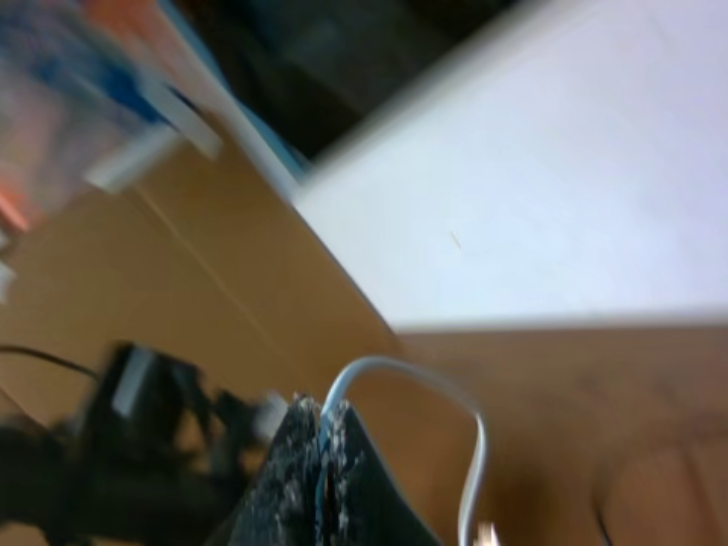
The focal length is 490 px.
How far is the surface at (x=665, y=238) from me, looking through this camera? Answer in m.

0.544 m

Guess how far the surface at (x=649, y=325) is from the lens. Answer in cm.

61.9 cm

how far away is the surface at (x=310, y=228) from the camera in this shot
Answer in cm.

103.4 cm

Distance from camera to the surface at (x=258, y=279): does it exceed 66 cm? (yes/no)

yes

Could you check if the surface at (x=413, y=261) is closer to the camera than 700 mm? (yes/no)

no

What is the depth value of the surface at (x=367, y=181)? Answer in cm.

81.0 cm

